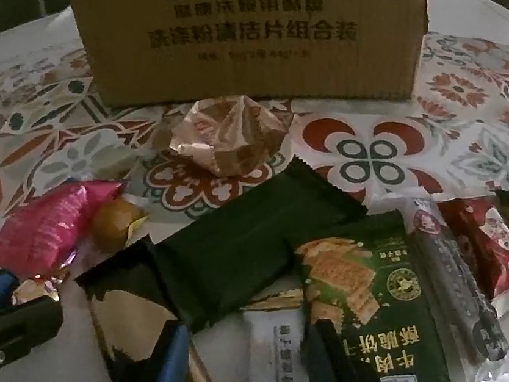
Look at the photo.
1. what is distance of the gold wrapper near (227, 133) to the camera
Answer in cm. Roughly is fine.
The depth is 19 cm.
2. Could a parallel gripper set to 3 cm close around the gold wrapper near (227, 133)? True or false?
false
